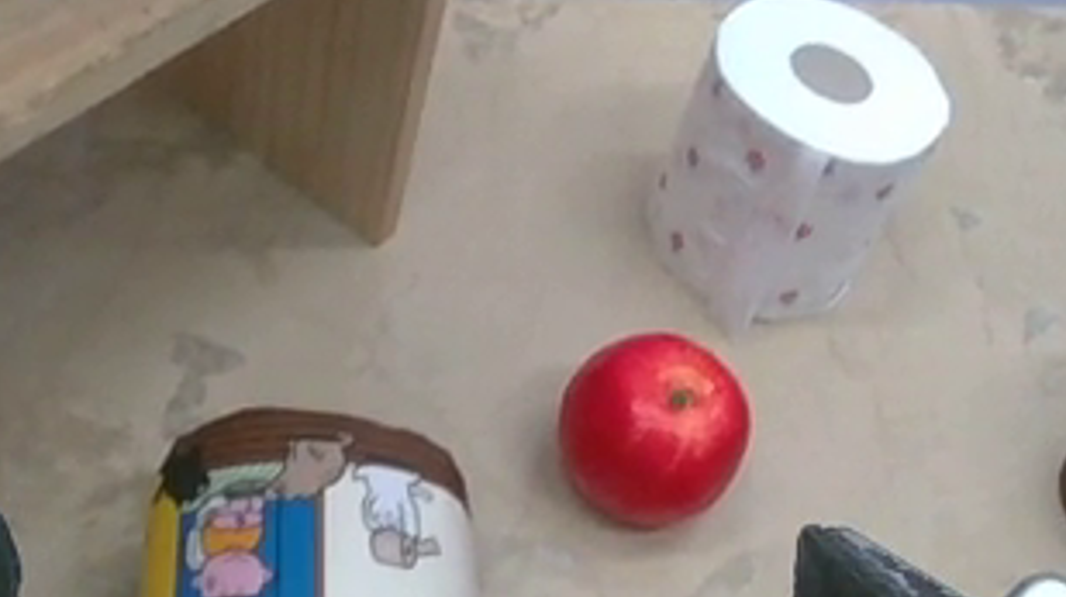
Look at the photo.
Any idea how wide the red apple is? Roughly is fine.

About 8cm.

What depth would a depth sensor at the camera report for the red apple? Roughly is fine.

About 52cm.

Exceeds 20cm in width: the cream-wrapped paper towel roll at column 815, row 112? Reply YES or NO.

NO.

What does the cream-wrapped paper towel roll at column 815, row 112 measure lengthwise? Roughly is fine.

About 15cm.

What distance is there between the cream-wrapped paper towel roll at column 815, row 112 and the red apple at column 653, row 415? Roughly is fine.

About 16cm.

